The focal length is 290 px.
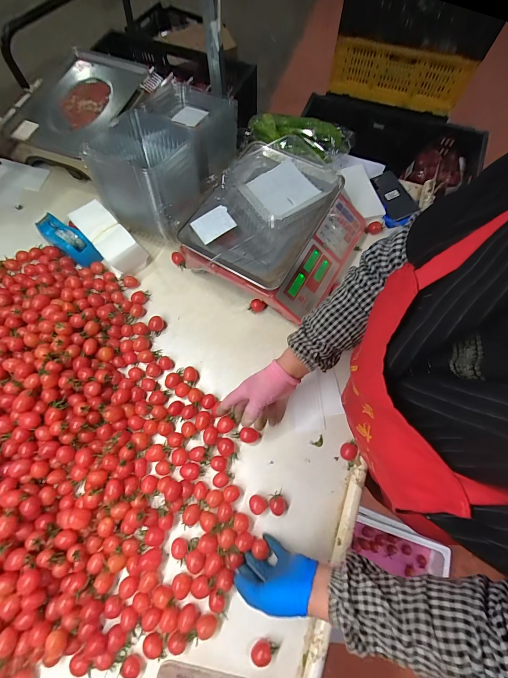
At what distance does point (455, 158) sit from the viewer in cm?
96.3

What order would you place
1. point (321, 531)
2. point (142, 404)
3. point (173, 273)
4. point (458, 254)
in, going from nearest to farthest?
point (458, 254) < point (321, 531) < point (142, 404) < point (173, 273)

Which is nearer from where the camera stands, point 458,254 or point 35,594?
point 458,254

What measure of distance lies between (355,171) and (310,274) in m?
0.333

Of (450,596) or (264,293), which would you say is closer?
(450,596)

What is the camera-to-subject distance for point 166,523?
51.1 centimetres

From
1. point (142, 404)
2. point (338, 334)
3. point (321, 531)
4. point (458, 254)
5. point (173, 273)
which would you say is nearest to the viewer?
point (458, 254)

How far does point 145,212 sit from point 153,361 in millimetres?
317

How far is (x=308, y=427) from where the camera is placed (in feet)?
1.907

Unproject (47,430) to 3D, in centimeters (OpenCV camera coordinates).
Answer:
(-36.7, 16.3, 52.3)

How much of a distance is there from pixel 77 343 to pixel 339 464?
565 millimetres

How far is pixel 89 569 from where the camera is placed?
0.490 m

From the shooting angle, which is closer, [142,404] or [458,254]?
[458,254]

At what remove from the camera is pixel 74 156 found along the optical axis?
72.1 cm

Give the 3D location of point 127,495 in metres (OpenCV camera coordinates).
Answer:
(-0.228, 0.281, 0.528)

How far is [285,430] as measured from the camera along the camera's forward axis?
581 millimetres

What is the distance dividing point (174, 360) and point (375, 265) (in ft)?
1.396

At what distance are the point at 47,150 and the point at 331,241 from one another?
737 mm

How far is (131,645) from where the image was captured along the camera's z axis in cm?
46.9

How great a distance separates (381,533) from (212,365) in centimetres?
98.9

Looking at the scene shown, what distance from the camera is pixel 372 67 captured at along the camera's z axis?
47.10 inches

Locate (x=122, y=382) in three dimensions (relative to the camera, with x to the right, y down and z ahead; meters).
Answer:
(-0.267, 0.089, 0.596)

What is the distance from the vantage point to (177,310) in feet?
2.204
